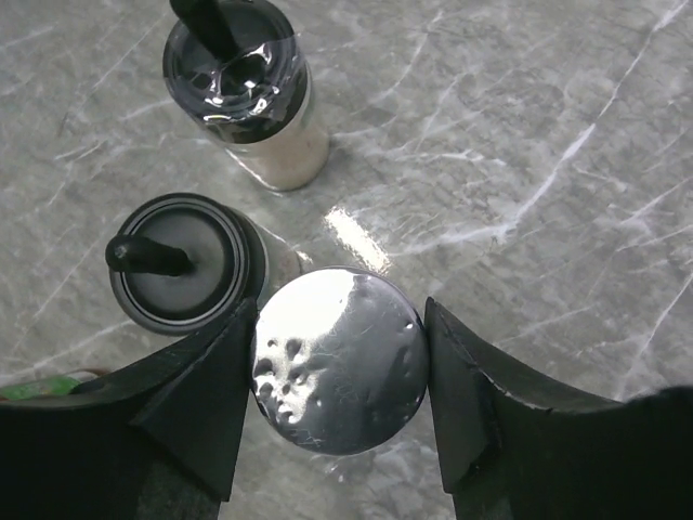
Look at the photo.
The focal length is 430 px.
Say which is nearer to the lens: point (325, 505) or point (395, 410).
point (395, 410)
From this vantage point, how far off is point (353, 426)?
12.7 centimeters
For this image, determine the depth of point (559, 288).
27.3 centimeters
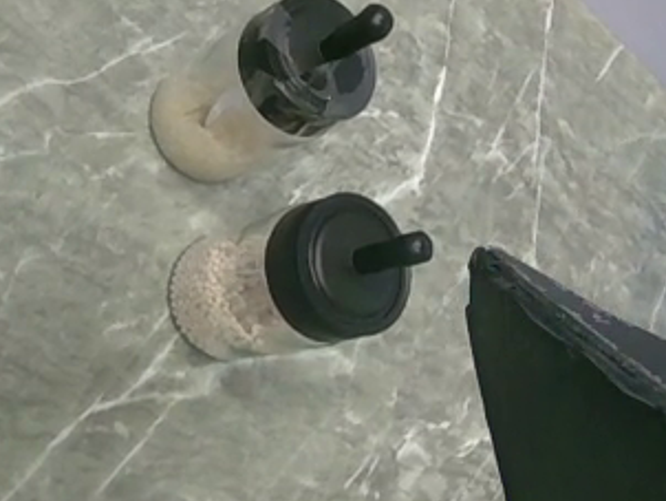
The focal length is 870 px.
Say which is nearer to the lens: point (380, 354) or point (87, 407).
point (87, 407)
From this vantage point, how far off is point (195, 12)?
47.3 centimeters
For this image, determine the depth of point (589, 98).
70.1 centimeters
